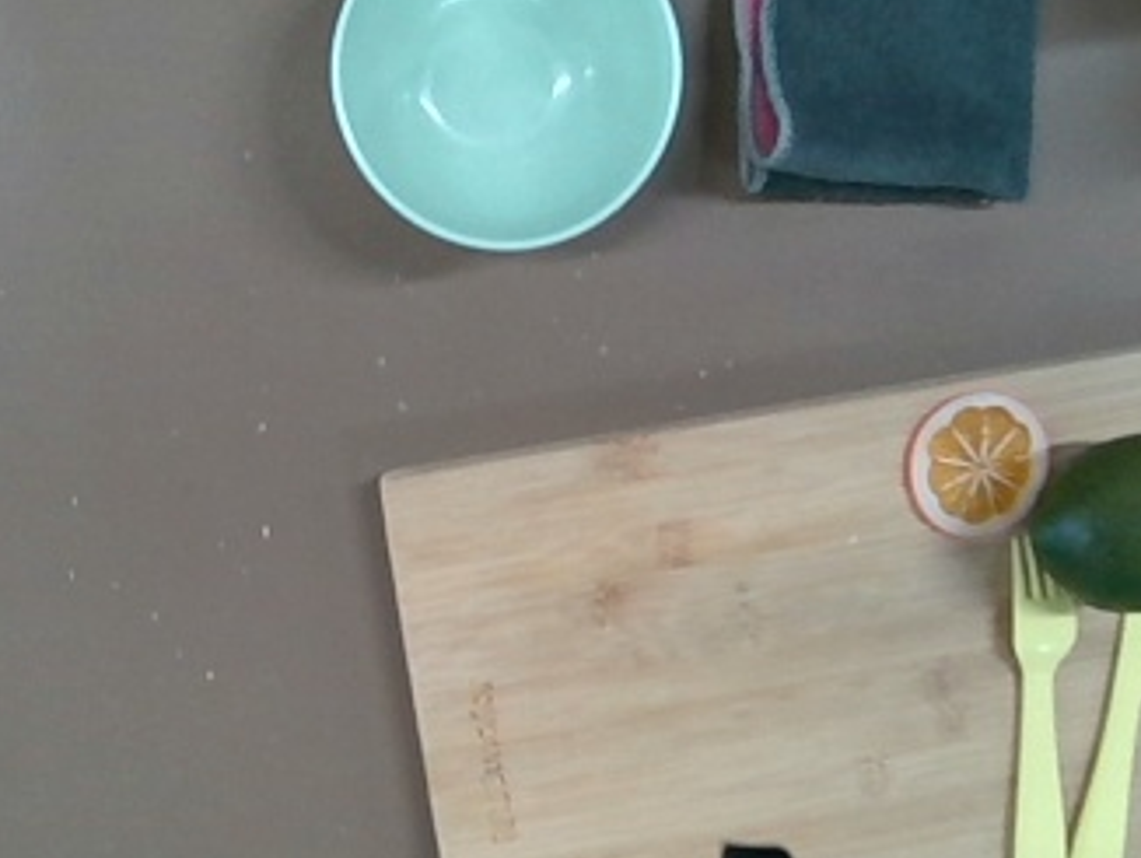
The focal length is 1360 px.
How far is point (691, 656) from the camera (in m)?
0.537
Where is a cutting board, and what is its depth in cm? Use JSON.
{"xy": [687, 639], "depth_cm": 53.6}
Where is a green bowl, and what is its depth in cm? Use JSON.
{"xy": [509, 61], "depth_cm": 49.8}
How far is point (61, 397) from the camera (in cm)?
52.0
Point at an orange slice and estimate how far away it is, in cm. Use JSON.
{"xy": [978, 467], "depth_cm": 52.9}
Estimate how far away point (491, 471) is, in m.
0.522
